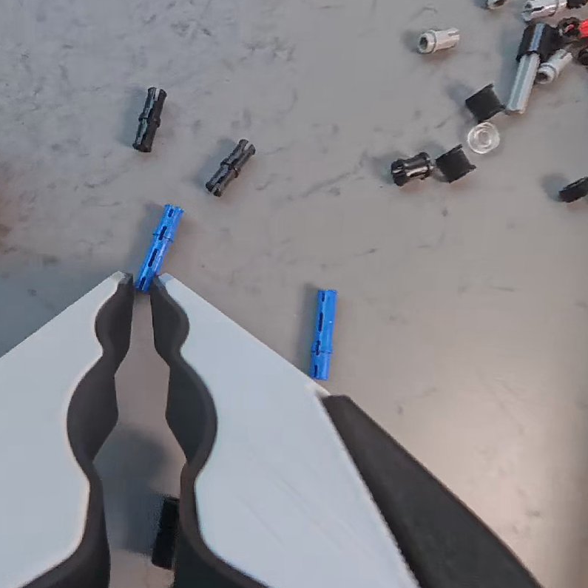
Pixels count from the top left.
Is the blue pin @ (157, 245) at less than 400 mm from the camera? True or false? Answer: true
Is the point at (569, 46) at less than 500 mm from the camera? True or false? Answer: true
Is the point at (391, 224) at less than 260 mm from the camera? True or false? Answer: true
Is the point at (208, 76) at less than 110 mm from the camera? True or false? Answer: false
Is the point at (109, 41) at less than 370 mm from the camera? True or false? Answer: true
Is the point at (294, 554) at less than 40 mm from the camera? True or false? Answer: false
